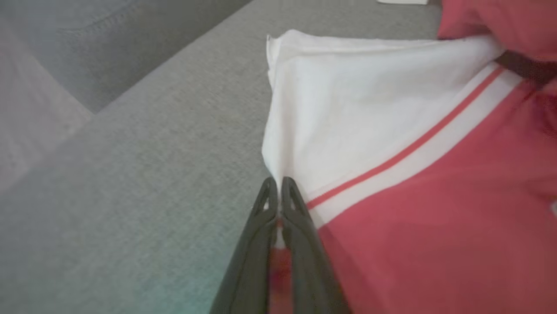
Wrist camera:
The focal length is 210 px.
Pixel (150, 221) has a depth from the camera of 109 mm.
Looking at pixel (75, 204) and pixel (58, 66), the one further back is pixel (58, 66).
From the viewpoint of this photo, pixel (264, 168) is 113 mm away.
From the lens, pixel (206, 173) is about 115 mm away.
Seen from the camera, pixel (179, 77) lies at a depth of 137 mm.
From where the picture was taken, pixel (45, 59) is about 242 mm away.
